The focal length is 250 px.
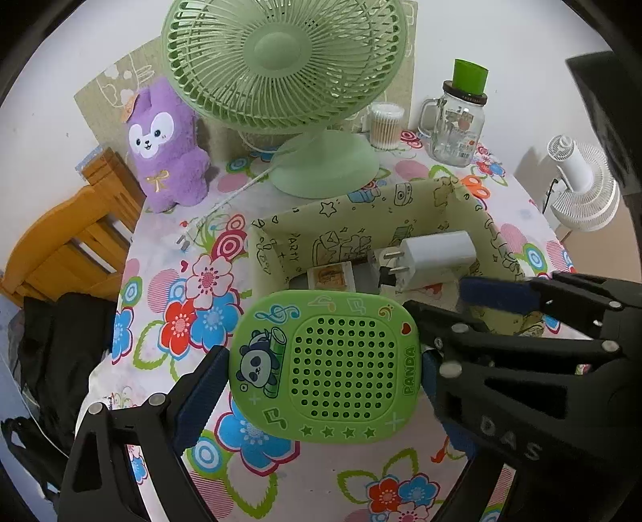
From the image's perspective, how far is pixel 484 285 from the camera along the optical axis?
0.123m

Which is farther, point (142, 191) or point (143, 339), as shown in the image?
point (142, 191)

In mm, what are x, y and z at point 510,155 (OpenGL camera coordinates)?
(543, 363, -493)

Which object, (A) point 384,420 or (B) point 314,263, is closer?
(A) point 384,420

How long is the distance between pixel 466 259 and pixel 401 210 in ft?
0.237

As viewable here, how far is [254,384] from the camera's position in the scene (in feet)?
0.337

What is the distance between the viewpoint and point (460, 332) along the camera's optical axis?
0.266ft

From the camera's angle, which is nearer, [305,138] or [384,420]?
[384,420]

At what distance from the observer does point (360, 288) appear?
0.782 ft

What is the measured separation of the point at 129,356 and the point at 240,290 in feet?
0.607

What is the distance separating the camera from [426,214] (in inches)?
8.47

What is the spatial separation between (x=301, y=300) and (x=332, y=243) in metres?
0.110

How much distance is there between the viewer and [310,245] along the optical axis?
216 millimetres

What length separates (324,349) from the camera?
4.25 inches

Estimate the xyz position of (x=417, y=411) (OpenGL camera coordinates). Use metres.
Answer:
(0.087, -0.121, -0.193)

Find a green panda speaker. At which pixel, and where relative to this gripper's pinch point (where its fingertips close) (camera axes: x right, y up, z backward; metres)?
(327, 368), offset (0.002, -0.004, 0.025)

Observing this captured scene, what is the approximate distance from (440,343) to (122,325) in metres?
0.373

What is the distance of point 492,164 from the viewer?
352 millimetres
